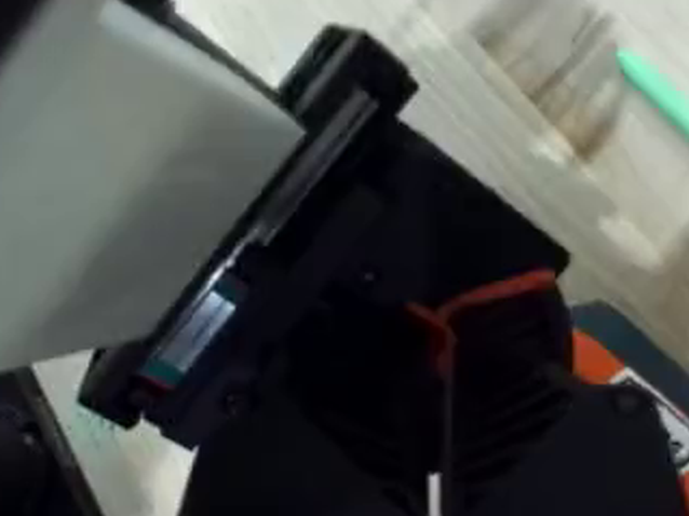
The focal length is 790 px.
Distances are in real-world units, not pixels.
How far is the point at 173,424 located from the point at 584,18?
0.224 m

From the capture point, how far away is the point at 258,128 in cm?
17.1

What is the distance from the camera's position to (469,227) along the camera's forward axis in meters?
0.205

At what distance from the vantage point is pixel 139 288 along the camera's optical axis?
0.175 m

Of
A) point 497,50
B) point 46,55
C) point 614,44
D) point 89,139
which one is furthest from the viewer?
point 497,50

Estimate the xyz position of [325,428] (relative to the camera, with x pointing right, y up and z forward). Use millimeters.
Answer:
(-3, -28, 130)

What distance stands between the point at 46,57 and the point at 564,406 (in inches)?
3.64

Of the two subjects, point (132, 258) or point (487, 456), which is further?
point (132, 258)

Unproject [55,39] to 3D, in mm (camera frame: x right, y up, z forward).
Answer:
(-35, 27, 101)

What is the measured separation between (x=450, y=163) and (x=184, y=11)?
0.262 m

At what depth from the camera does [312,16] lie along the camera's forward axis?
1.245 feet

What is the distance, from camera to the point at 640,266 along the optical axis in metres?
0.287

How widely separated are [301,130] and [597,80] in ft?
0.547

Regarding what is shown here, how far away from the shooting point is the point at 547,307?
209 mm

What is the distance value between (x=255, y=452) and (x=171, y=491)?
0.279 meters

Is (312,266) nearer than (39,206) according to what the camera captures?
No

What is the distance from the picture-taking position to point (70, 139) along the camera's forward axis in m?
0.119

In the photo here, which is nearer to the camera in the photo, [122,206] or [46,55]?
[46,55]

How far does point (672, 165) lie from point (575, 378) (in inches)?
7.15

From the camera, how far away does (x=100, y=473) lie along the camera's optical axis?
409mm

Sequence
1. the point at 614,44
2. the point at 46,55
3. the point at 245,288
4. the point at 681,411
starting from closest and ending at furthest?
the point at 46,55
the point at 245,288
the point at 681,411
the point at 614,44

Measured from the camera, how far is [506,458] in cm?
12.0

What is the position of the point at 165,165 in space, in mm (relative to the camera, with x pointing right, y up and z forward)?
(-32, 17, 149)
